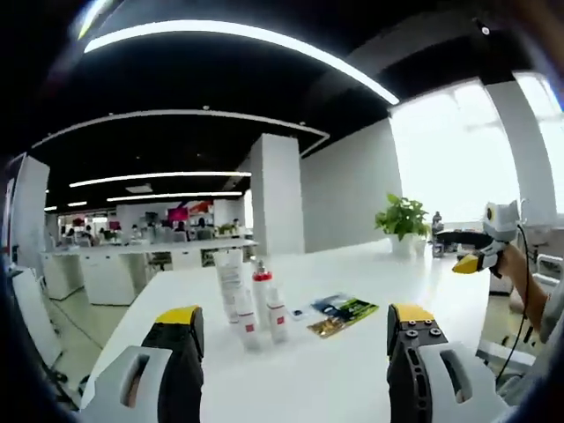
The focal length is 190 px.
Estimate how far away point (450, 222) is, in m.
1.657
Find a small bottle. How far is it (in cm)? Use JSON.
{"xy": [277, 308], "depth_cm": 31.9}
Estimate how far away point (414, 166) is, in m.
2.050
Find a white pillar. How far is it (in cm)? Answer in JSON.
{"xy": [275, 154], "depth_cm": 302.7}
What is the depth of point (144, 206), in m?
4.016
